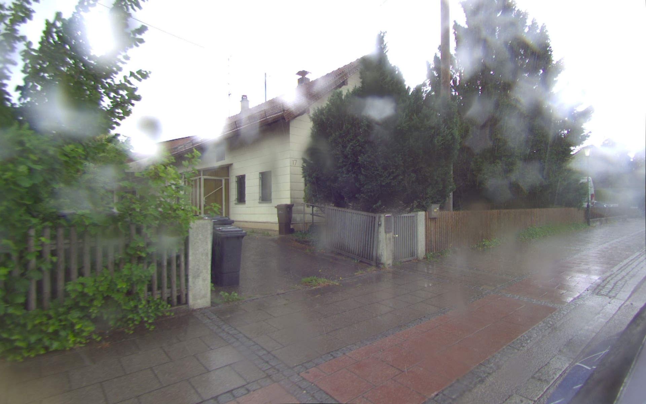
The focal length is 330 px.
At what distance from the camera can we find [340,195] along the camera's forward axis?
8.93 m

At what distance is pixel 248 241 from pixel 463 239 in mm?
5830

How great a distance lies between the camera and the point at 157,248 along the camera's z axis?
391 centimetres

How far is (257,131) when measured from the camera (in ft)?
42.7

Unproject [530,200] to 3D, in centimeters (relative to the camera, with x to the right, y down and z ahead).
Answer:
(1084, 10, 1713)

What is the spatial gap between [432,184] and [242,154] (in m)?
8.39

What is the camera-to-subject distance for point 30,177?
14.1 meters

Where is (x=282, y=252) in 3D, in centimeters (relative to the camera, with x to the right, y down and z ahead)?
(-87, 125, 802)

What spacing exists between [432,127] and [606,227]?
48.8 ft

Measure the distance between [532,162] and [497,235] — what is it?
20.5 feet

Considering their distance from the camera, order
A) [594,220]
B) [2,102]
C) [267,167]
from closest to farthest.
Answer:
1. [2,102]
2. [267,167]
3. [594,220]

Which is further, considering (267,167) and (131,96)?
(267,167)

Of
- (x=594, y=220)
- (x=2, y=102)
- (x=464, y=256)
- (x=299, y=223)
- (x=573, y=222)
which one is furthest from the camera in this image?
(x=594, y=220)

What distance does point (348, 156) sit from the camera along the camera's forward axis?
7866 millimetres

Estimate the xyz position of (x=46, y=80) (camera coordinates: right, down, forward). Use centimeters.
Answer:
(-281, -117, 345)

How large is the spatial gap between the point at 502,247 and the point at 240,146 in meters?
10.3

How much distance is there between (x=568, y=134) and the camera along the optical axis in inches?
487

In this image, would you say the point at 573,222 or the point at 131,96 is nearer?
the point at 131,96

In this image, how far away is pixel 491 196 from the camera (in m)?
14.6

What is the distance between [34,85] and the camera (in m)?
4.12

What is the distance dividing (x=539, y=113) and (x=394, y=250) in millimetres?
10925

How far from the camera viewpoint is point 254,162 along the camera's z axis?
13182 millimetres

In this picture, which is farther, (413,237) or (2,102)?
(413,237)
